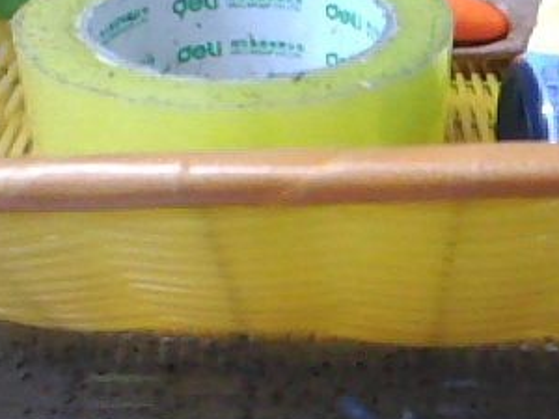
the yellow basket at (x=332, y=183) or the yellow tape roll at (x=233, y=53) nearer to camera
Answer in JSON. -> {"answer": "yellow basket"}
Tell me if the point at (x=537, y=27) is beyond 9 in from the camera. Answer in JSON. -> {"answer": true}
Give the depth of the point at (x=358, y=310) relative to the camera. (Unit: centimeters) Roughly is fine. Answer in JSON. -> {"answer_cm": 19}
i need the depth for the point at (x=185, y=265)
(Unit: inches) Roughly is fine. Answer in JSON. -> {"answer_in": 7}
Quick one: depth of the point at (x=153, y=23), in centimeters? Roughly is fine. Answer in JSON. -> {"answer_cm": 27}
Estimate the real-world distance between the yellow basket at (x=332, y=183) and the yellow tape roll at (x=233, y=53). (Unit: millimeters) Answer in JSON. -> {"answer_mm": 151}
